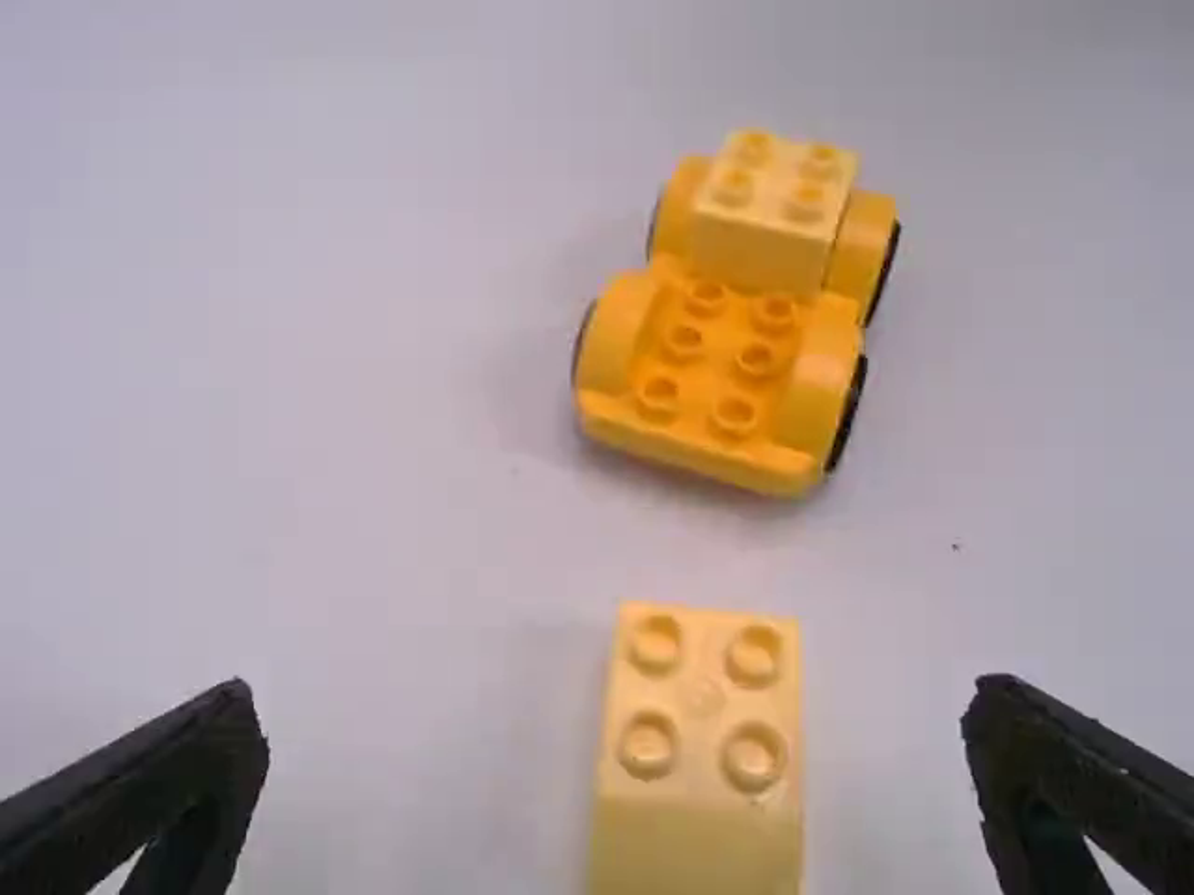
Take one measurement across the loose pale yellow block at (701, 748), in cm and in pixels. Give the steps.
Physical size: about 3.1 cm
Edges: (599, 748), (801, 748)
Apparent size = 801 - 599 = 202 px
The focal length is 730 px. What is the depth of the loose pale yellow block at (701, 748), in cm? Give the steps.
Depth = focal length * physical size / apparent size = 730 * 3.1 / 202 = 11.2 cm
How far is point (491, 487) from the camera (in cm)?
16.6
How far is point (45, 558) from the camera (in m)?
0.16
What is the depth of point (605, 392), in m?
0.15
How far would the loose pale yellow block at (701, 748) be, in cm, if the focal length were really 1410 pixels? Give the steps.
Depth = focal length * physical size / apparent size = 1410 * 3.1 / 202 = 21.6 cm
